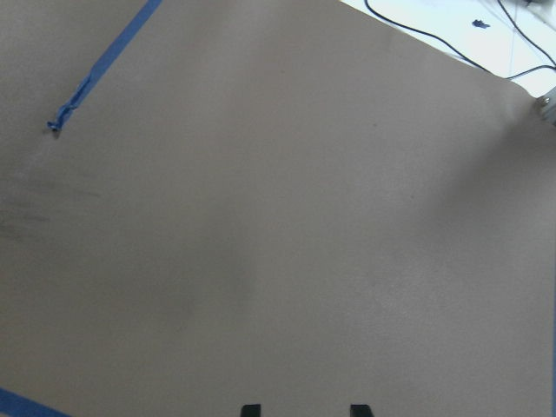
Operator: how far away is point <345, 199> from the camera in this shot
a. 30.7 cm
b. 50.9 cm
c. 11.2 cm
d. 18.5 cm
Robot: a.
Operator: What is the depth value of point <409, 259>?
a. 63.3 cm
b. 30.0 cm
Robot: b.
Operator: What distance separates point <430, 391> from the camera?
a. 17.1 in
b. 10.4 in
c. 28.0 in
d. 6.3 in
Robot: b.
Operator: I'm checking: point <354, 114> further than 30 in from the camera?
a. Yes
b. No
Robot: b.
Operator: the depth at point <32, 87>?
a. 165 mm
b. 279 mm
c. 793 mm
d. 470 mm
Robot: b.
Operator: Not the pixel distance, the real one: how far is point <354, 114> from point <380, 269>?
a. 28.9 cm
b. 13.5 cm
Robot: b.
